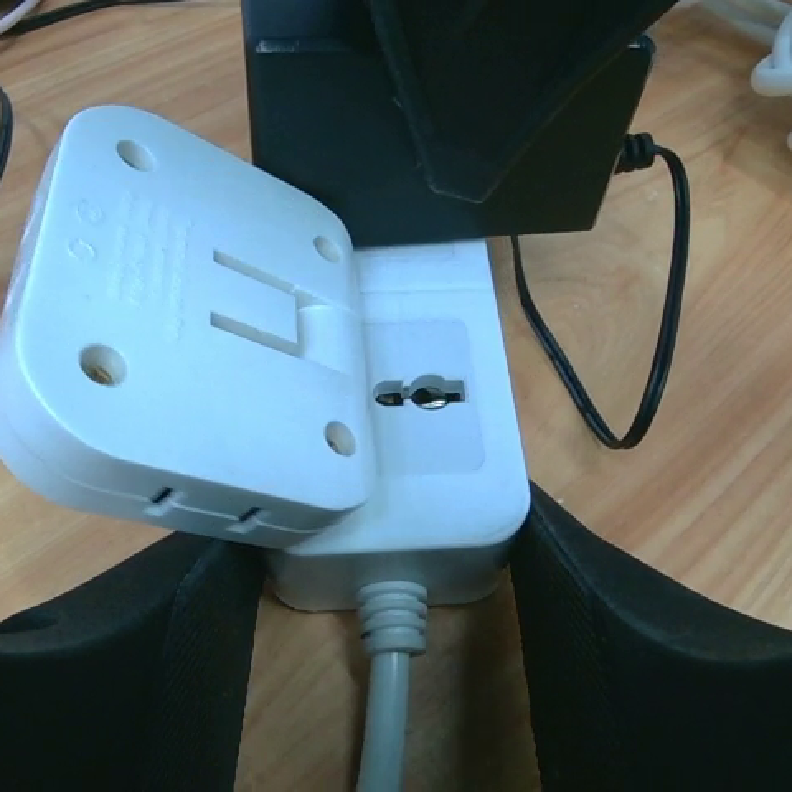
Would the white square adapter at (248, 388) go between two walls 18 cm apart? yes
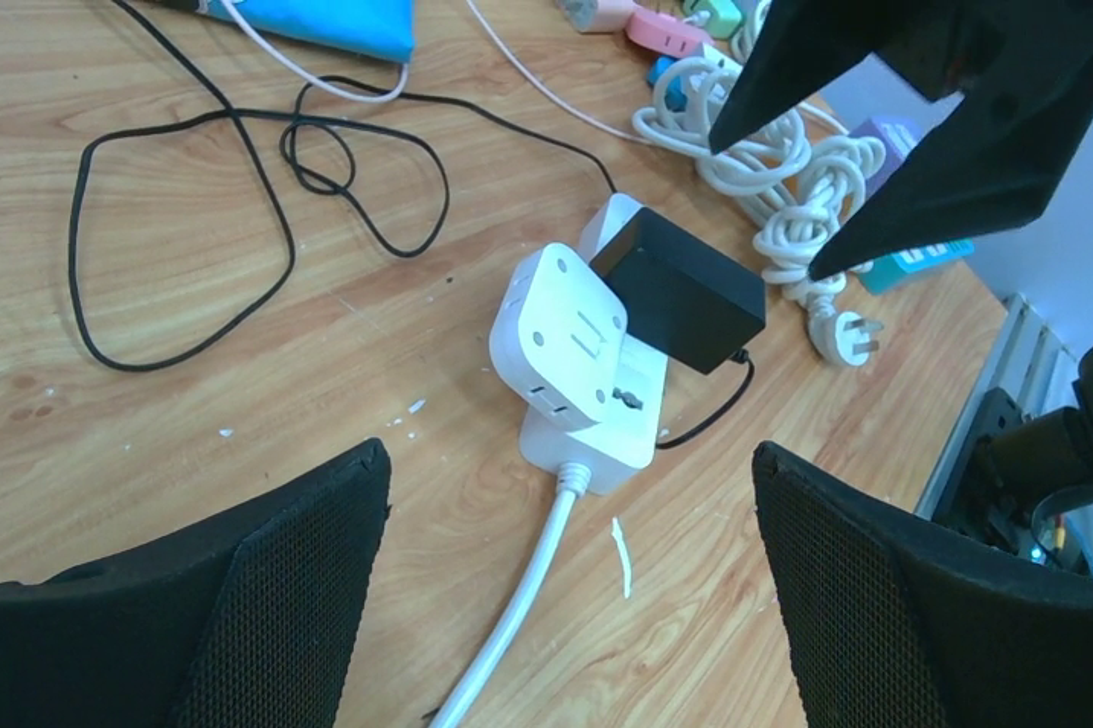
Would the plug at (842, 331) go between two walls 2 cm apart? no
